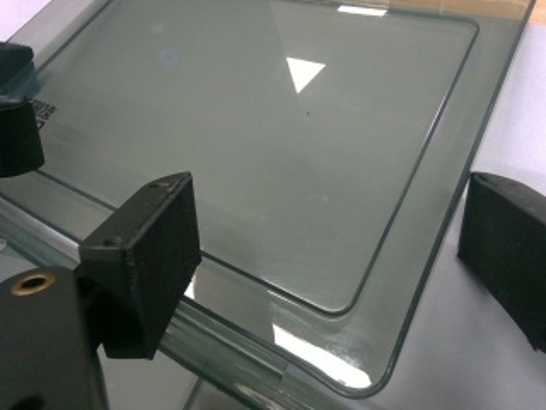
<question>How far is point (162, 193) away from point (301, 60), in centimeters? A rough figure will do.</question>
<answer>It's about 8 cm.</answer>
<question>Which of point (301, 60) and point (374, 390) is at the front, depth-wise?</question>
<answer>It's point (374, 390).</answer>
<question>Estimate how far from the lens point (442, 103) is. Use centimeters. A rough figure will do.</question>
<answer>Depth: 11 cm.</answer>
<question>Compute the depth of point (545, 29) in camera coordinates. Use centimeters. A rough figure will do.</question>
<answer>It's roughly 11 cm from the lens.</answer>
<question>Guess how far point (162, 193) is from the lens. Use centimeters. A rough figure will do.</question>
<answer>About 9 cm from the camera.</answer>
